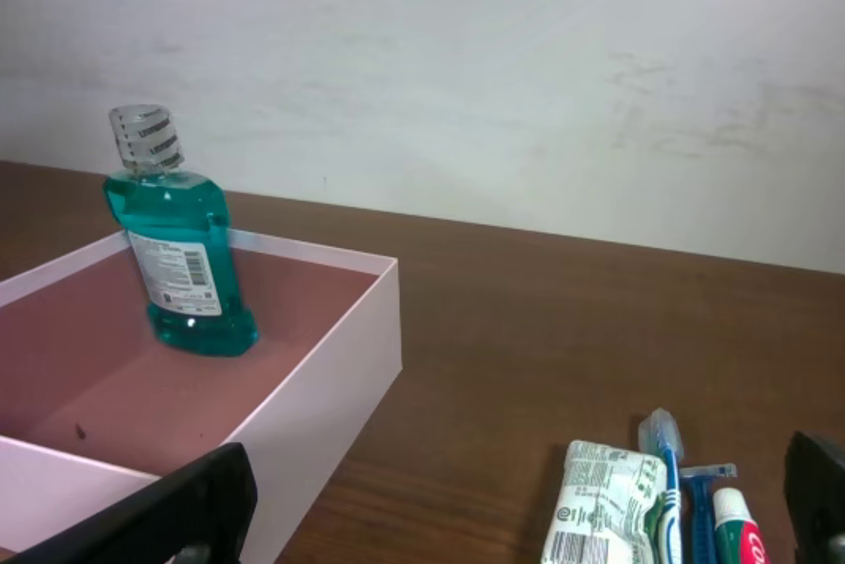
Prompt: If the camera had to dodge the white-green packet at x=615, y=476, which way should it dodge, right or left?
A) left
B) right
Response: A)

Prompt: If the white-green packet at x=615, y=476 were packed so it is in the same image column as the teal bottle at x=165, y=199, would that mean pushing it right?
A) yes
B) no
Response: B)

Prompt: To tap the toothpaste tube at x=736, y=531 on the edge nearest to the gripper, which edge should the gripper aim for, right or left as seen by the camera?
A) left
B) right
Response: A)

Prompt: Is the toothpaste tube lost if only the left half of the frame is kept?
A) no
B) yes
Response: B)

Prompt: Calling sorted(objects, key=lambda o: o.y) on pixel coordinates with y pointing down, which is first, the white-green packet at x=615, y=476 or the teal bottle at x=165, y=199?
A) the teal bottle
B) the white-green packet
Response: A)

